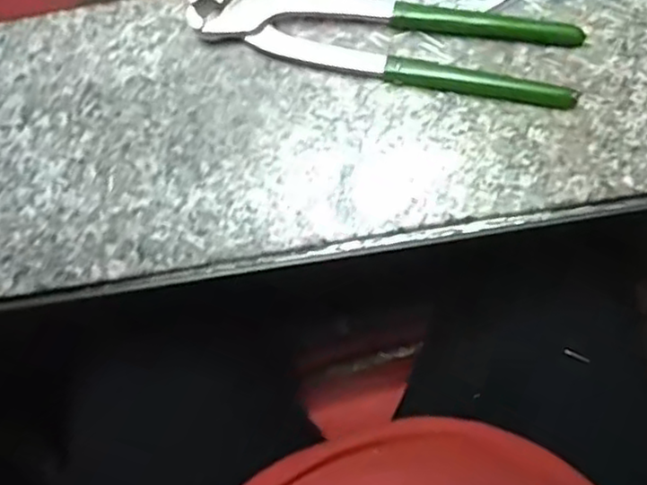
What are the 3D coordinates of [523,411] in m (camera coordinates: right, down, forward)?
(0.144, 0.118, 0.508)

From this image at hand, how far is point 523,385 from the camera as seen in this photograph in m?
0.512

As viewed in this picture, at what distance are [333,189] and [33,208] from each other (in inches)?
5.96

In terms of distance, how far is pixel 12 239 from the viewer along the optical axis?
0.374 metres

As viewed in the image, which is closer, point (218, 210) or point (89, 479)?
point (218, 210)

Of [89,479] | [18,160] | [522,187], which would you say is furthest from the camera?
[89,479]

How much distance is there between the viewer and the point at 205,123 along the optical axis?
368 mm

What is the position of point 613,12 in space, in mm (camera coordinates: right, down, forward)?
(155, -123, 349)

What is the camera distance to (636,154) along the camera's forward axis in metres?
0.339

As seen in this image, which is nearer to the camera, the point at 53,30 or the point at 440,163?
the point at 440,163

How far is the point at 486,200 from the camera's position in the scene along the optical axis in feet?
1.133

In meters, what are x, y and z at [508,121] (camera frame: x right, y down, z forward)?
(0.095, -0.062, 0.349)

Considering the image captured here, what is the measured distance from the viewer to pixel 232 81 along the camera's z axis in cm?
37.0

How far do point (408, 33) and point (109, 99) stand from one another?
161 mm

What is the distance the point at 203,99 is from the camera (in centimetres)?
37.1

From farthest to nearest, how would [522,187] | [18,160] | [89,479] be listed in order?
[89,479], [18,160], [522,187]

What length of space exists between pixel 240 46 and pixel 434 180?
12.5 centimetres

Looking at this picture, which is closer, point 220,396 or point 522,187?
point 522,187

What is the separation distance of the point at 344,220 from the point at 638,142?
0.155 meters

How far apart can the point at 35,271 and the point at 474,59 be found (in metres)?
0.246

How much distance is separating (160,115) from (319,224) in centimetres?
10.2

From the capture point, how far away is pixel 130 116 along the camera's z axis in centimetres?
37.4

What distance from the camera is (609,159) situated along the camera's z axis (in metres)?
0.340
